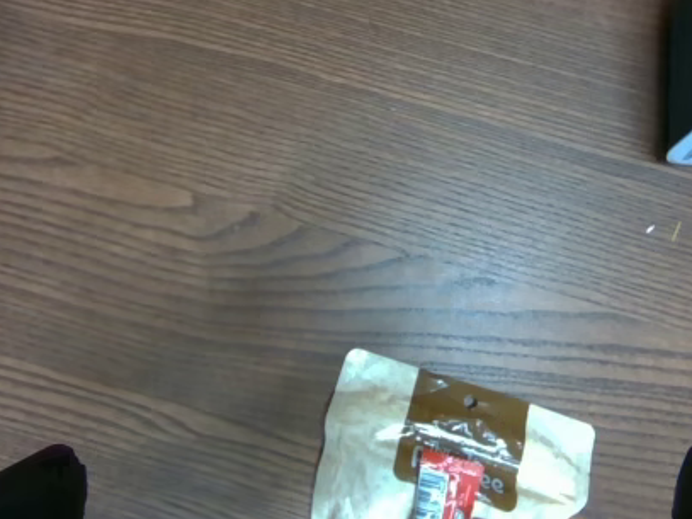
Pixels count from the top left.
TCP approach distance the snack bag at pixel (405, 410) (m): 0.183
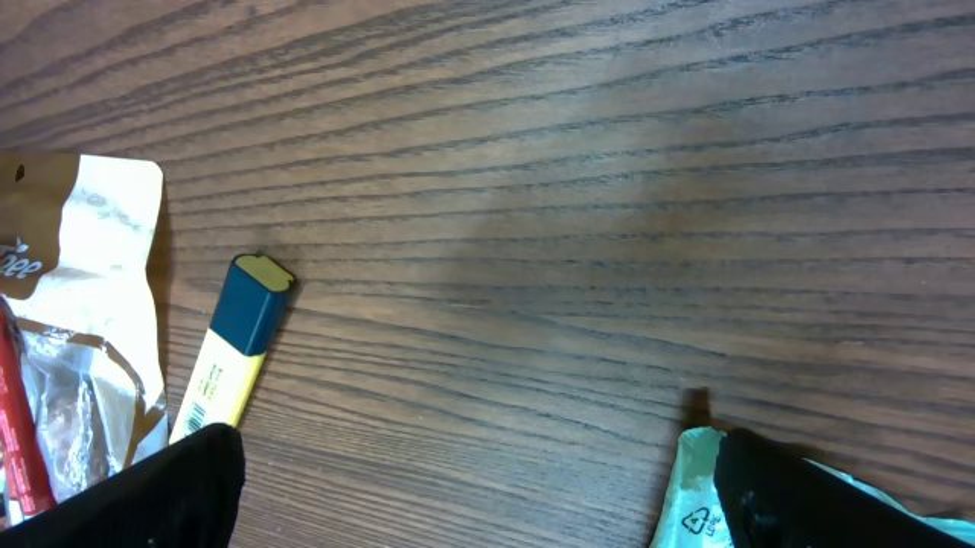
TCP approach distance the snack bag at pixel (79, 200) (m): 0.127
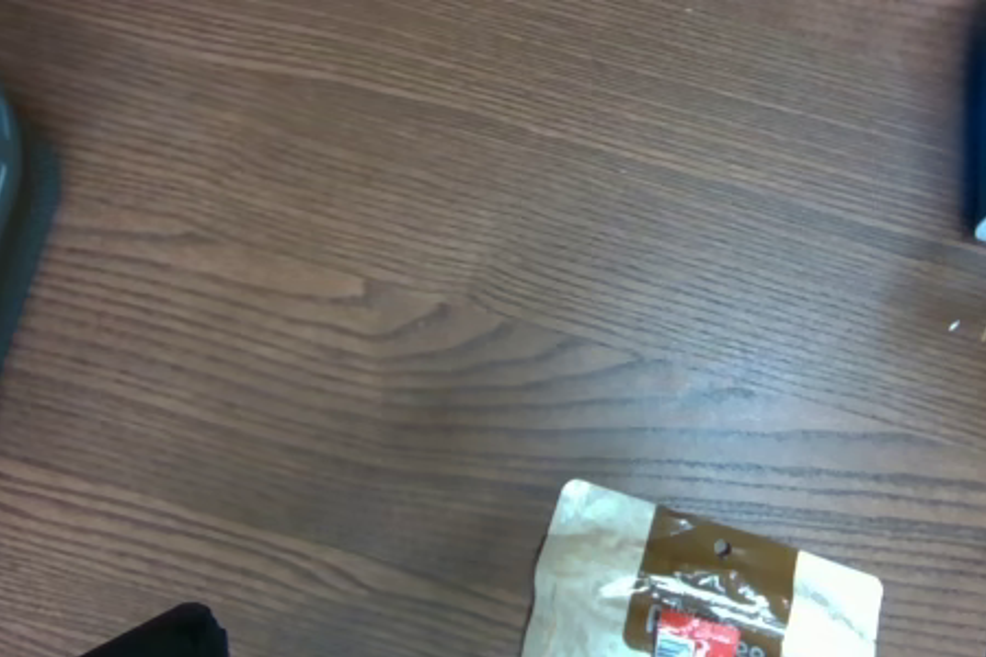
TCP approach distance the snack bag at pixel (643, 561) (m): 0.182
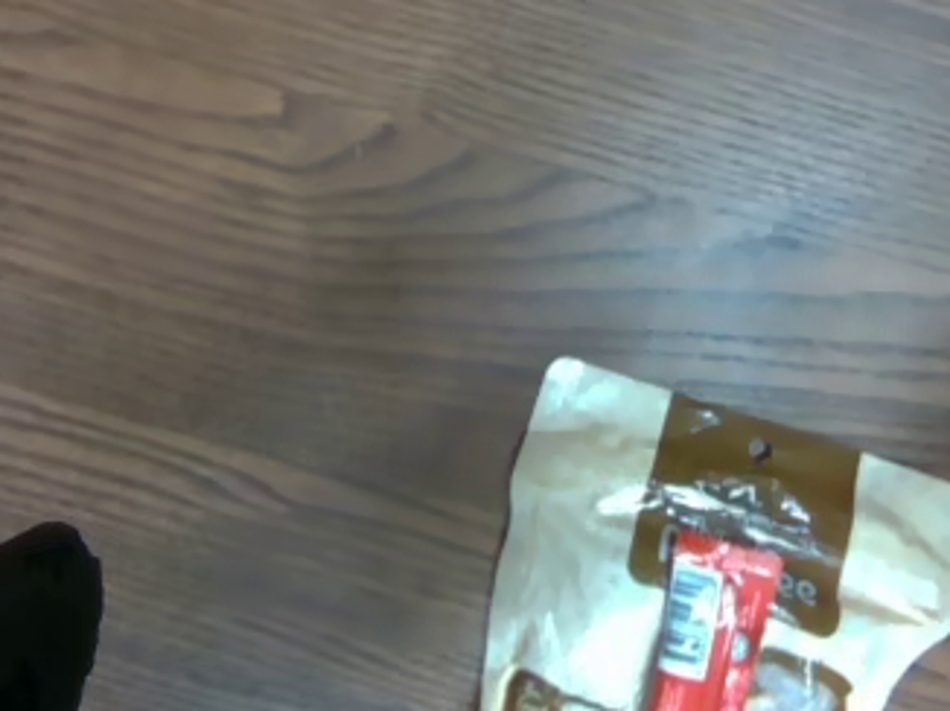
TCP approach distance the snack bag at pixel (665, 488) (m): 0.175
